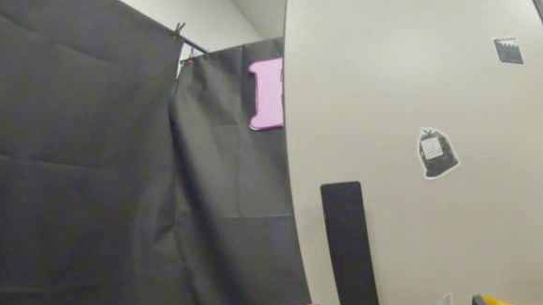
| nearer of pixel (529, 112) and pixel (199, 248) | pixel (529, 112) |
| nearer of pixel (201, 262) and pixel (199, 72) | pixel (201, 262) |
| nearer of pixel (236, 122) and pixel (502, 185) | pixel (502, 185) |
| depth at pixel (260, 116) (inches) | 46.4 |
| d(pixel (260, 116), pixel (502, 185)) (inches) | 39.2 |
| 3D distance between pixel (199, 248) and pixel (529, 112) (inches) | 43.9 |
